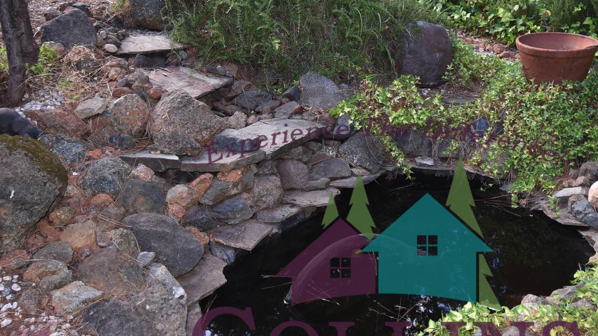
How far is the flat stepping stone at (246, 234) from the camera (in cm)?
278.5
